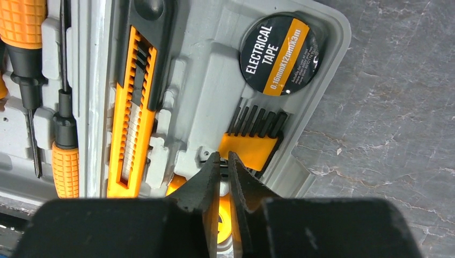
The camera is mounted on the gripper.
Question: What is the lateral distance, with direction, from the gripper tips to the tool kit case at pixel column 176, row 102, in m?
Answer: 0.031m to the left

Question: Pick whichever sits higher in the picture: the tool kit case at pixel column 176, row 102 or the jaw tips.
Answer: the tool kit case at pixel column 176, row 102

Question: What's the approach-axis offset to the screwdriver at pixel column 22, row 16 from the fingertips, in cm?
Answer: about 3.9cm

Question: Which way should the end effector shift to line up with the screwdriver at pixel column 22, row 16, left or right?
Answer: left

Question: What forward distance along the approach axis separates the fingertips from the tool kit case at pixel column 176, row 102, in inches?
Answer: about 1.1in

